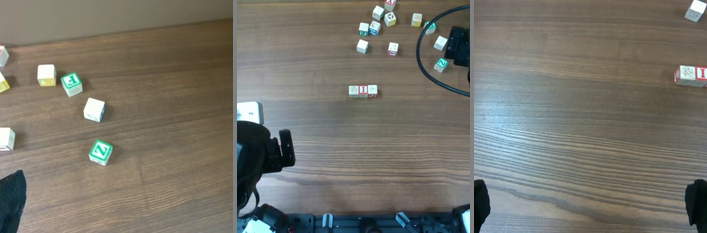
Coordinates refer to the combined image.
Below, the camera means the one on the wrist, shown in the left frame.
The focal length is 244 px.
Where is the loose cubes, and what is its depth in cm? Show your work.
Position in the image: (99, 151)
Edges: (96, 162), (105, 141)
Apparent span = sqrt((105 - 96)^2 + (162 - 141)^2) = 23 px
Actual span ≈ 3.6 cm
Depth = focal length * actual span / apparent span = 244 * 3.6 / 23 = 38.2 cm
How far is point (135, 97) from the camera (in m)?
0.50
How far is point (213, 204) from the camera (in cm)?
41.8
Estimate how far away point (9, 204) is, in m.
0.08
